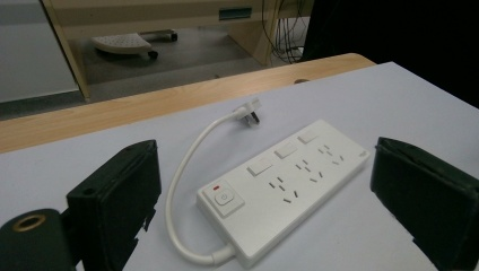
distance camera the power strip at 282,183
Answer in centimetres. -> Its depth is about 27 centimetres.
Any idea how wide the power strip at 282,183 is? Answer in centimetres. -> Just about 9 centimetres.
